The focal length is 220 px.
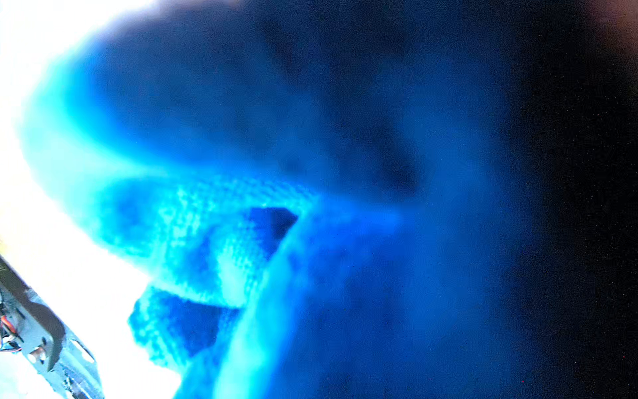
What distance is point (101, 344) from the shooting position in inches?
7.37

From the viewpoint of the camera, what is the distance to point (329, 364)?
7.9 centimetres

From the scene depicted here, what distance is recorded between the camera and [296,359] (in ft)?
0.275

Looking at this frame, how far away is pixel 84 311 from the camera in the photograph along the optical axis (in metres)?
0.182
